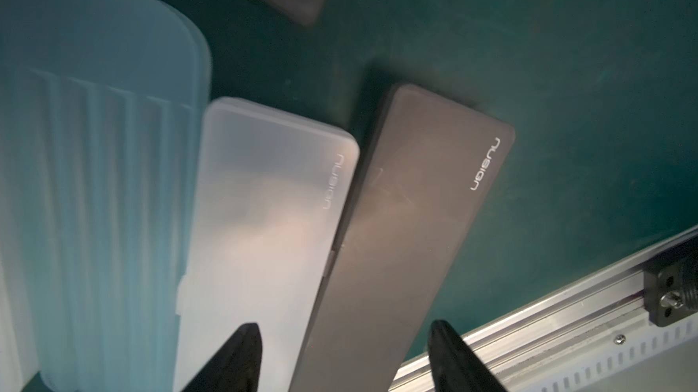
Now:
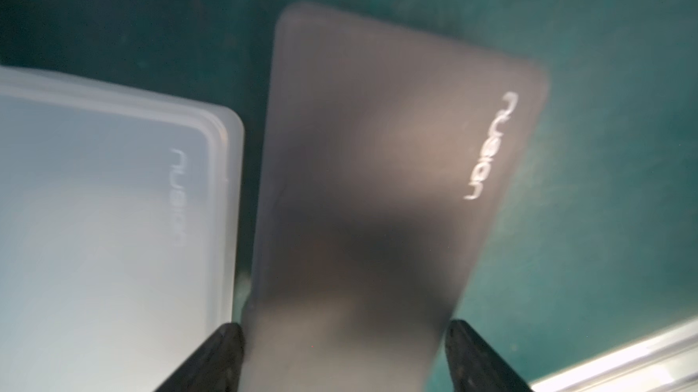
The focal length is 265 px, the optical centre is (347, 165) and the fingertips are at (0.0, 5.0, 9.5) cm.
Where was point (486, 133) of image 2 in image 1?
[484, 156]
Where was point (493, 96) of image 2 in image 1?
[489, 138]
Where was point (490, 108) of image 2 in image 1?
[487, 144]
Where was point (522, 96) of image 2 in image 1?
[502, 140]
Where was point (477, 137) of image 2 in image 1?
[479, 157]
